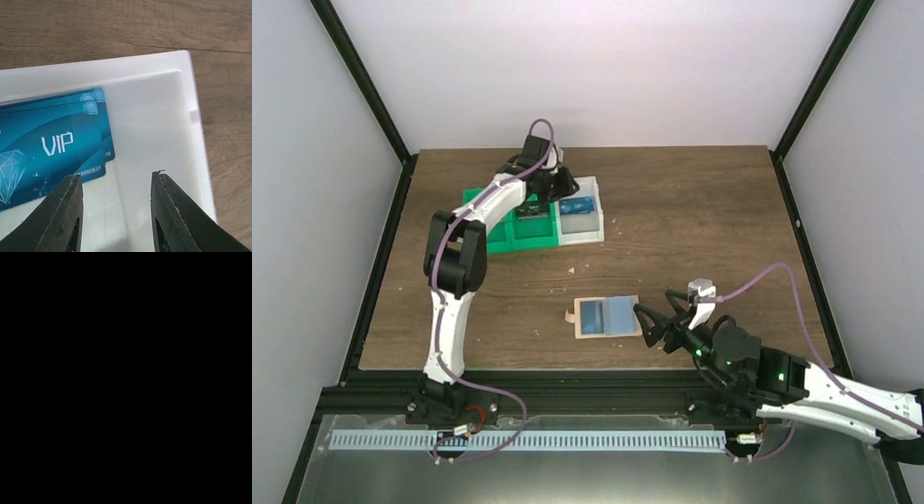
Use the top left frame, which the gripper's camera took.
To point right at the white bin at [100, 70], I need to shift 7 millimetres left and 35 millimetres up.
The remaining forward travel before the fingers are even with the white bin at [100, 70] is 32 millimetres.
